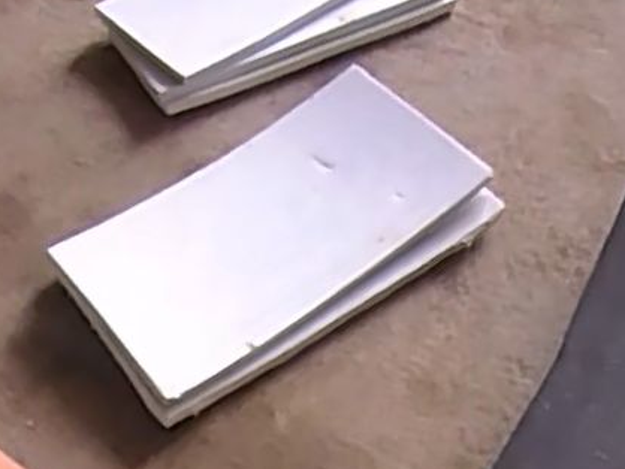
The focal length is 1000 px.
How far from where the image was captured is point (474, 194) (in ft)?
2.343

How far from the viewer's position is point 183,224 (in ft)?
2.233

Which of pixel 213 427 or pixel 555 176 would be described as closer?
pixel 213 427

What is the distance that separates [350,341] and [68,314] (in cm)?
18.8

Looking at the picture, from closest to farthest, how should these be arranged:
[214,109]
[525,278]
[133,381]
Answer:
1. [133,381]
2. [525,278]
3. [214,109]

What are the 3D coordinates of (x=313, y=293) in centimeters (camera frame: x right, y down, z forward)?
(0.0, 3.7, 65.8)

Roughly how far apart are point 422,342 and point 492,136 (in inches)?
7.68

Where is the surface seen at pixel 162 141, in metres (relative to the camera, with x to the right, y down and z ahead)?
(-0.117, -0.073, 0.771)

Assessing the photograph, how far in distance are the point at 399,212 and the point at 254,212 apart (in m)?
0.100

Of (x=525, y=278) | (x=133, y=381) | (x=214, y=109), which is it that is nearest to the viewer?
(x=133, y=381)

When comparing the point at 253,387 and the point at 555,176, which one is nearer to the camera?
the point at 253,387

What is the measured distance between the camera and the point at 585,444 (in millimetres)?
564

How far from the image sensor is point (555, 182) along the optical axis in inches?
29.83

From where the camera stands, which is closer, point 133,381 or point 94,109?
point 133,381

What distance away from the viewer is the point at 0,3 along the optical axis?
2.802 feet

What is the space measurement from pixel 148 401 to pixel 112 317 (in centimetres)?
5.6

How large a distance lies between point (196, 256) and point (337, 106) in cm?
17.8

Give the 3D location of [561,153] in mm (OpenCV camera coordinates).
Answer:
(189, -63, 774)

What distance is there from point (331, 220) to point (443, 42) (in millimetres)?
247

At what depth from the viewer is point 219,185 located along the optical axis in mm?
709

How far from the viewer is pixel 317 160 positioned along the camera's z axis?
2.391 feet

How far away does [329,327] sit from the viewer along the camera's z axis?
0.663 metres

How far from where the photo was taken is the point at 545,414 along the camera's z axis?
1.882ft
